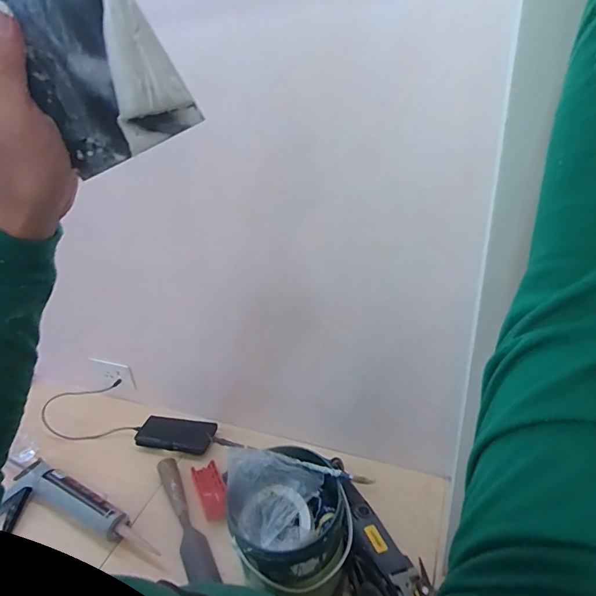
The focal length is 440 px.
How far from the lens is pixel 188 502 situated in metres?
0.842

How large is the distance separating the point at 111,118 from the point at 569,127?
0.288 m

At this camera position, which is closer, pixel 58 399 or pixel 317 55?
pixel 317 55

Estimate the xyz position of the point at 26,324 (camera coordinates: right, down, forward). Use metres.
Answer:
(-0.213, 0.021, 0.348)

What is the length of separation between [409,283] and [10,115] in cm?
59.0

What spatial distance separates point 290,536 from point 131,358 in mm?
624

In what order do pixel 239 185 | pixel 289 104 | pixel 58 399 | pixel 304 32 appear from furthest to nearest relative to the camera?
pixel 58 399
pixel 239 185
pixel 289 104
pixel 304 32

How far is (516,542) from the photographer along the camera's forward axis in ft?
0.599

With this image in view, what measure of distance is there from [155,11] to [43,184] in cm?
48.9

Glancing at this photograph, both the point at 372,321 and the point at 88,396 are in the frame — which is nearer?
the point at 372,321

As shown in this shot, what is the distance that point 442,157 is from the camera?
632 millimetres

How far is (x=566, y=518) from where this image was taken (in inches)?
6.96

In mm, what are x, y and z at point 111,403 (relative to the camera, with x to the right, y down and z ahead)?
(-455, 256, 1075)

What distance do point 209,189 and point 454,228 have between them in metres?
0.414

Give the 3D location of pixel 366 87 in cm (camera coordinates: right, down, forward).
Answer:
(9.8, -30.1, 63.1)

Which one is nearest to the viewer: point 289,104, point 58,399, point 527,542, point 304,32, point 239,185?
point 527,542

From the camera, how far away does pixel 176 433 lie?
0.978 meters

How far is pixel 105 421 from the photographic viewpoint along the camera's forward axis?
1071 millimetres

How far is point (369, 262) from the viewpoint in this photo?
76.3 centimetres

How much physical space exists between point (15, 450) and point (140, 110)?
934 millimetres

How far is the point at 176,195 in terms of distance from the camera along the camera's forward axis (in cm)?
77.8

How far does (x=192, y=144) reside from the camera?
715 millimetres

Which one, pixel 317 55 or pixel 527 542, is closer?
pixel 527 542
